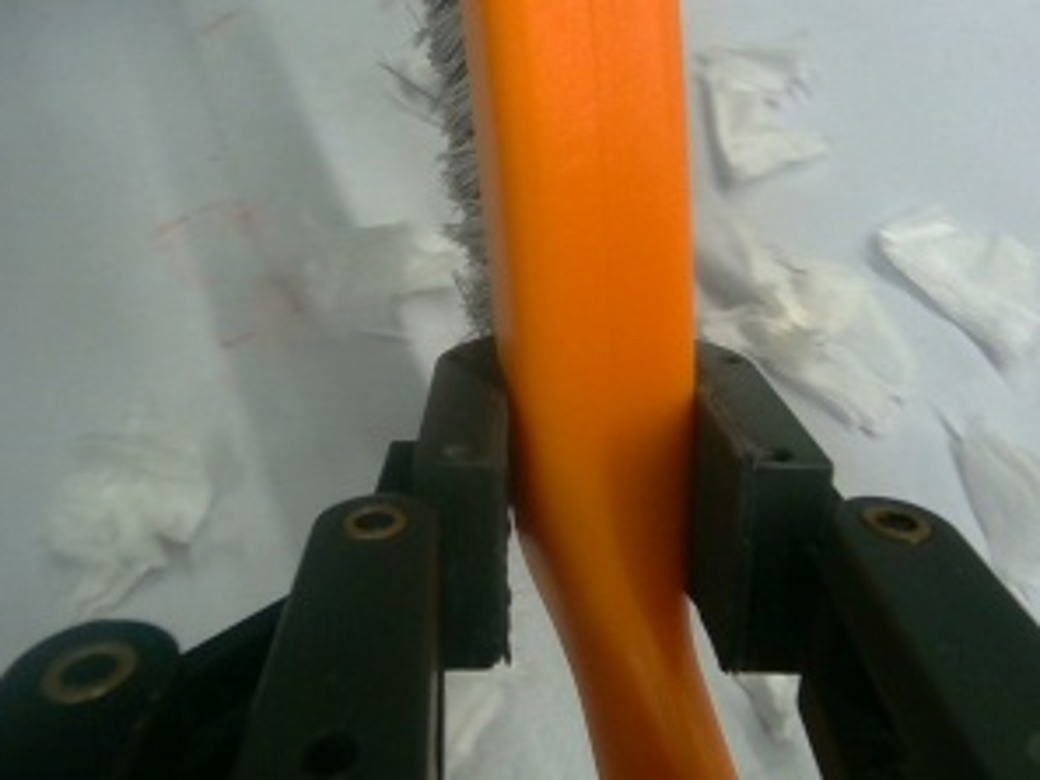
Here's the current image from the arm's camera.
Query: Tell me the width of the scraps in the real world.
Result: about 2.0 inches
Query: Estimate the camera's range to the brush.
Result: about 3.3 inches
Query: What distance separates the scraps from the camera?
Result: about 9.5 inches
